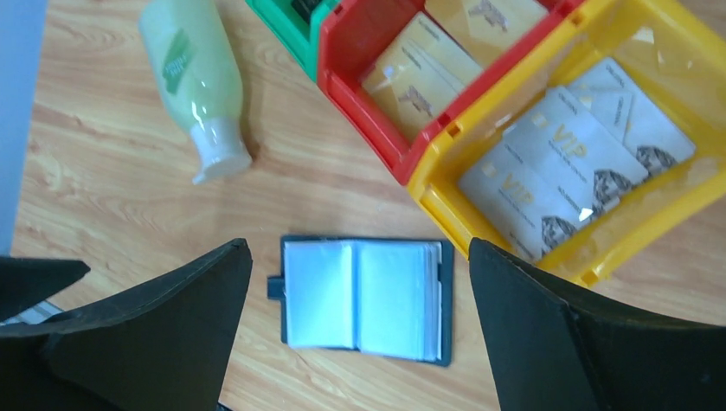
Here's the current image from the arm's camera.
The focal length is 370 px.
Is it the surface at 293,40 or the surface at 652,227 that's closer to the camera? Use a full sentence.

Between the surface at 293,40 and the surface at 652,227, the lens is nearest to the surface at 652,227.

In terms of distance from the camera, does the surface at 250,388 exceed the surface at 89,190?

Nope

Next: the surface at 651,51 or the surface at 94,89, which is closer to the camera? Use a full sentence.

Weighing the surface at 651,51 against the surface at 94,89 for camera distance, the nearer is the surface at 651,51.

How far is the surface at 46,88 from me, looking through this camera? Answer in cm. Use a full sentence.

Relative to the camera, the surface at 46,88 sits at a depth of 52.2 centimetres.

